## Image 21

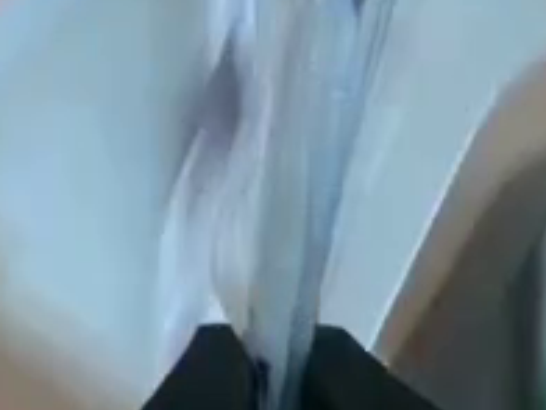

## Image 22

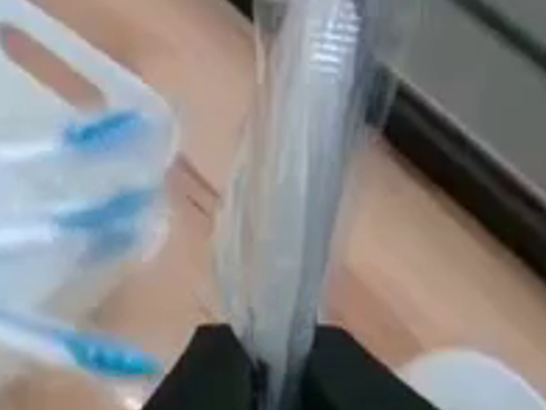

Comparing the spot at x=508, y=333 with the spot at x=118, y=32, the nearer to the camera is the spot at x=508, y=333.
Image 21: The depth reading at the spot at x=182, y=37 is 30 centimetres.
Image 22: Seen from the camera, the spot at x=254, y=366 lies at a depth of 10 centimetres.
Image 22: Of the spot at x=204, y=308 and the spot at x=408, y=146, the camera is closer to the spot at x=204, y=308.
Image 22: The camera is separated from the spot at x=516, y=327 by 40 centimetres.
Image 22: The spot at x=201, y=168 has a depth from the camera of 41 centimetres.
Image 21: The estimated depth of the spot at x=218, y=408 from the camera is 8 centimetres.
